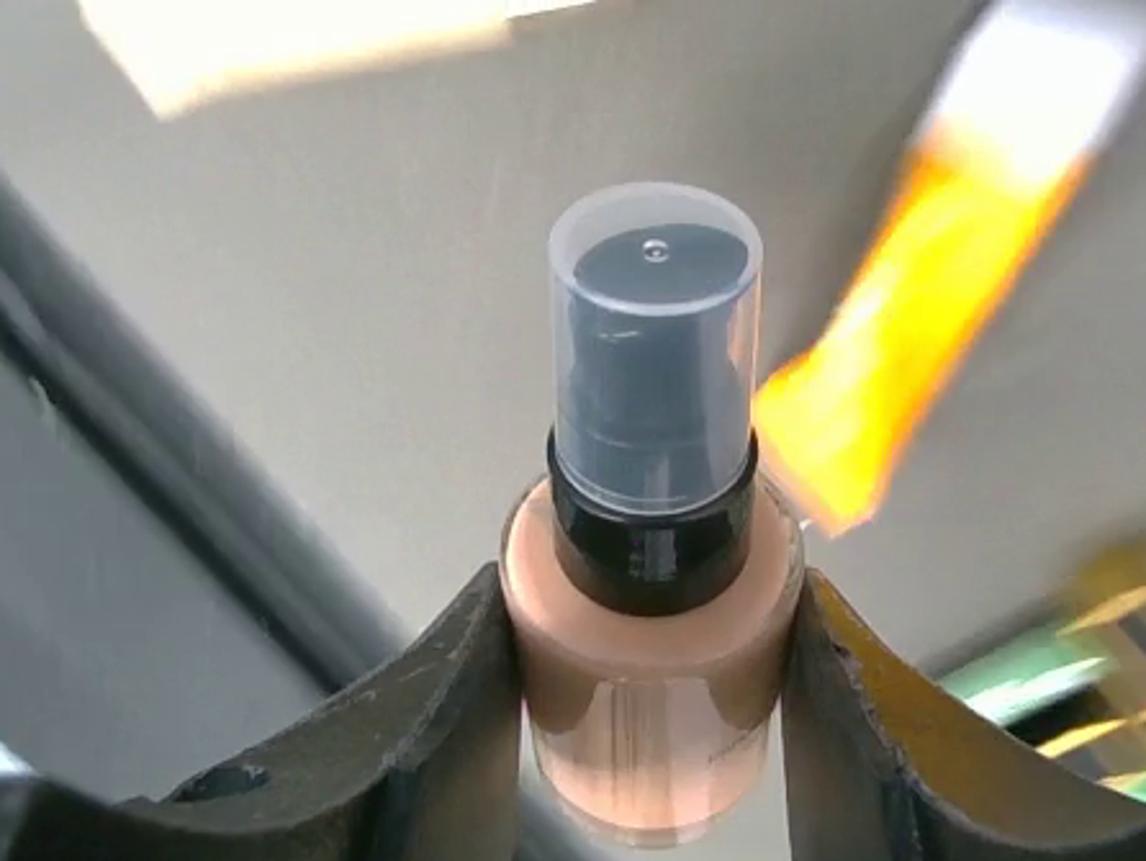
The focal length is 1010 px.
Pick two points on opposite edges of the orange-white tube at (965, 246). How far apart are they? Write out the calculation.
Physical size ≈ 3.0 cm
Edge pixels: (894, 201), (1016, 278)
Size in pixels = √((1016 - 894)² + (278 - 201)²) = 144 px
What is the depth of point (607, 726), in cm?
11.8
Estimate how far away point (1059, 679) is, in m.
0.26
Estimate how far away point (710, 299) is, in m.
0.09
